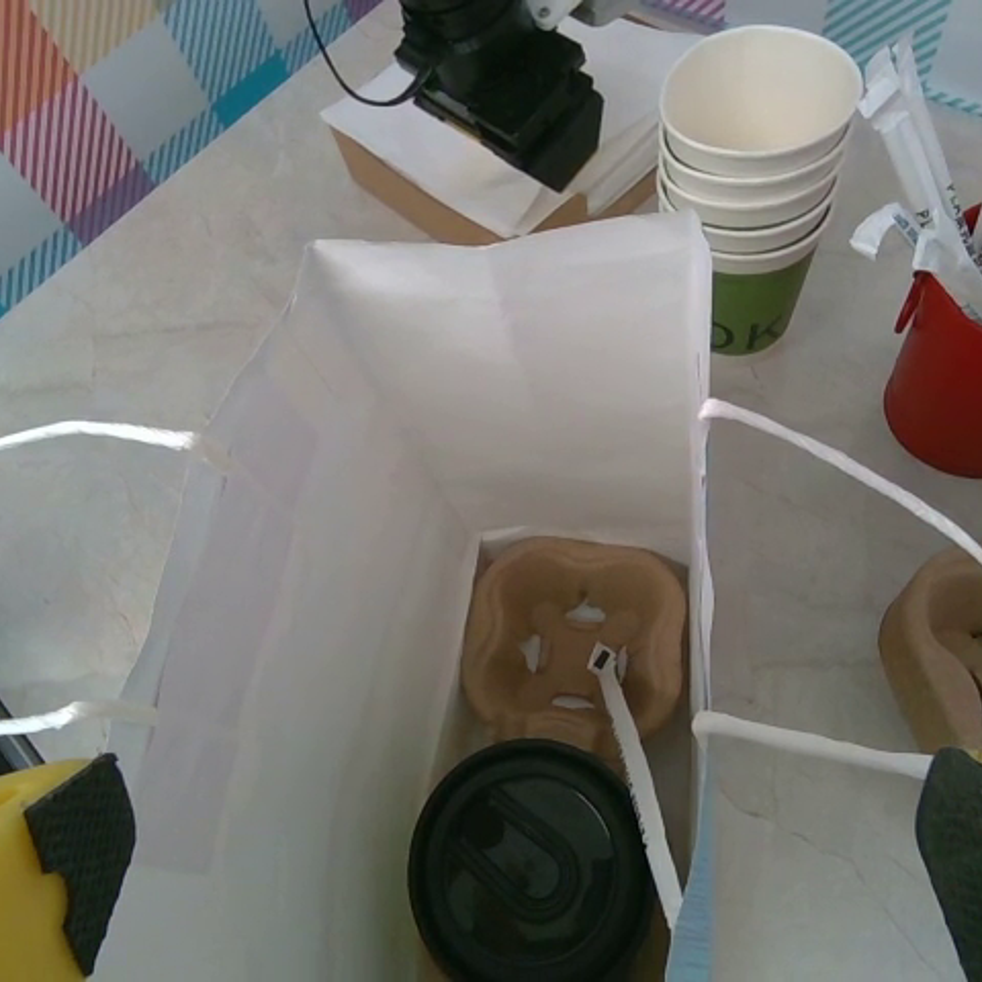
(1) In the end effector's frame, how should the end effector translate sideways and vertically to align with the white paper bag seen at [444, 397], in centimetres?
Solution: 2.6 cm left / 2.5 cm down.
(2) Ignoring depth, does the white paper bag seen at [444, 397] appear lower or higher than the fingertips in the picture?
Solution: Higher.
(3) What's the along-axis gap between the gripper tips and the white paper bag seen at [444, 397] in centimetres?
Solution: 20.8 cm.
